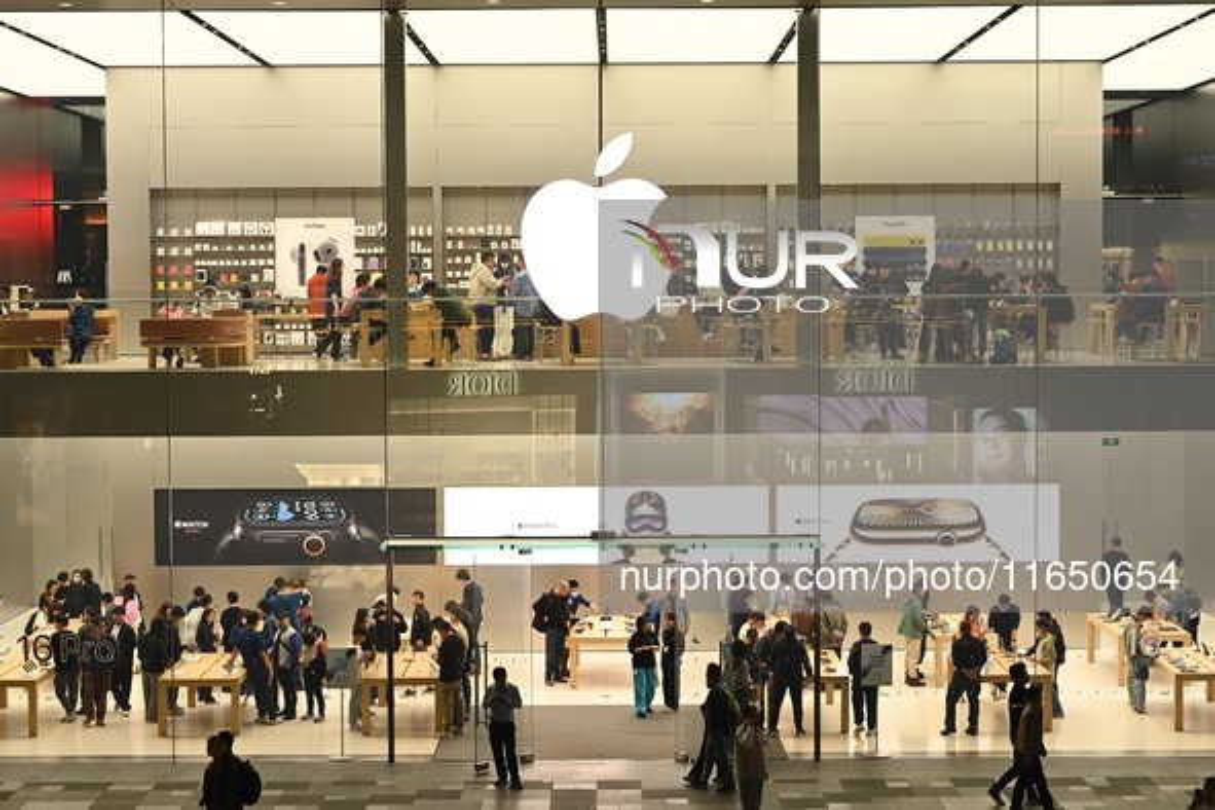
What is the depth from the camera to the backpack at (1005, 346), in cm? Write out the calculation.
Edge pixels: (1003, 327), (1003, 364)
True span across the view: about 34.4 cm
Span in pixels = 364 - 327 = 37 px
Focal length: about 1960 px
Distance = focal length * true span / span in pixels = 1960 * 34.4 / 37 = 1822.3 cm
